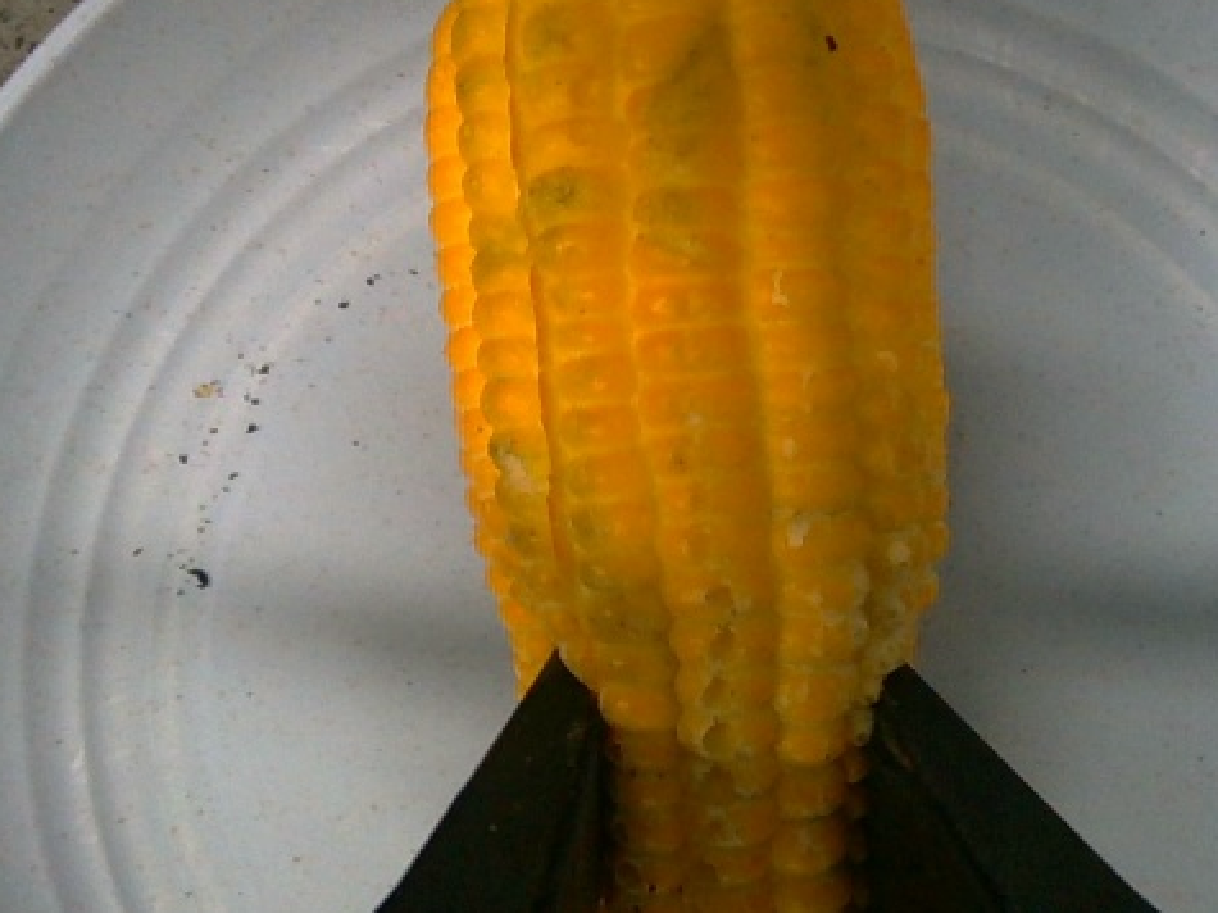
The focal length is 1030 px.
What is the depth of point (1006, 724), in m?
0.130
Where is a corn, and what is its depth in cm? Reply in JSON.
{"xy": [678, 116], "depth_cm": 7.5}
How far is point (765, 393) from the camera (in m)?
0.077
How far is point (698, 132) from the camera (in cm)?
7.6
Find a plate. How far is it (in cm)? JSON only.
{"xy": [150, 655], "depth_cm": 13.5}
